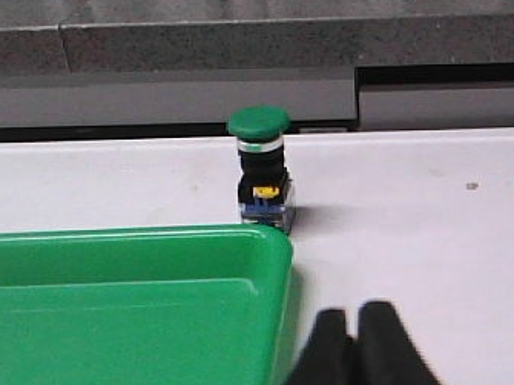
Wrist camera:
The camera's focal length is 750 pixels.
The gripper should back off from the green button; which way should it move sideways? Right.
The green tray @ (63, 381) doesn't move. Which way, right or left, does the green button need to travel in the image to reach it? Left.
Which vertical direction in the image takes the gripper away from the green tray @ (63, 381), down or up? Up.
